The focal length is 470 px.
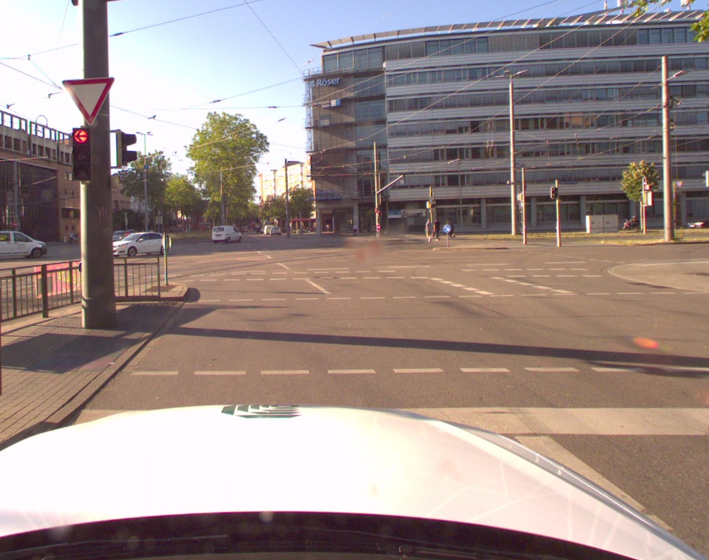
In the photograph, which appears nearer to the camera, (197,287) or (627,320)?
(627,320)

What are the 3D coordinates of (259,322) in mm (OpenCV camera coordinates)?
(-1586, 689, 7689)

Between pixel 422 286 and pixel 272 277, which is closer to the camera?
pixel 422 286

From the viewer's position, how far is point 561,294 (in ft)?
37.6

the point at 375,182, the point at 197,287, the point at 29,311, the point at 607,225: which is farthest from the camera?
the point at 375,182

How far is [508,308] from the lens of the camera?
9.52 meters

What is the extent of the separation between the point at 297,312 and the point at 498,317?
10.9ft

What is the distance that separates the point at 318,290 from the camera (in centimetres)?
1152

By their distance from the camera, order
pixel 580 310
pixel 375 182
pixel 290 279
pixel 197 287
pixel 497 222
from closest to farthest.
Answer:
1. pixel 580 310
2. pixel 197 287
3. pixel 290 279
4. pixel 375 182
5. pixel 497 222

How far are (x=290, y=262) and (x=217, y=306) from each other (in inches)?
438

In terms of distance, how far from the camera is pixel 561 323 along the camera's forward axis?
8259 mm

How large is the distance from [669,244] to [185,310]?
26418mm

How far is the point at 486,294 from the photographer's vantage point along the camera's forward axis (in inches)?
441

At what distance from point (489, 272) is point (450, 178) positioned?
54.1 m

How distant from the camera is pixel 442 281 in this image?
1360 cm

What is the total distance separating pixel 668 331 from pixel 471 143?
57.2 metres

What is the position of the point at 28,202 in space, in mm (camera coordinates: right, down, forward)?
(-48405, -10814, 61303)

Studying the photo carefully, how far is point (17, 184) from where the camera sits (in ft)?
194

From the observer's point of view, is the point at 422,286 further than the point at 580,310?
Yes

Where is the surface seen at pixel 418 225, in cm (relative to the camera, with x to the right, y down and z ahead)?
(761, -706, 6412)

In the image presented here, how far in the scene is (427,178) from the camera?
202 feet

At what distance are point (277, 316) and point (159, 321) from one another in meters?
2.01

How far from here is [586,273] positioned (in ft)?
52.8
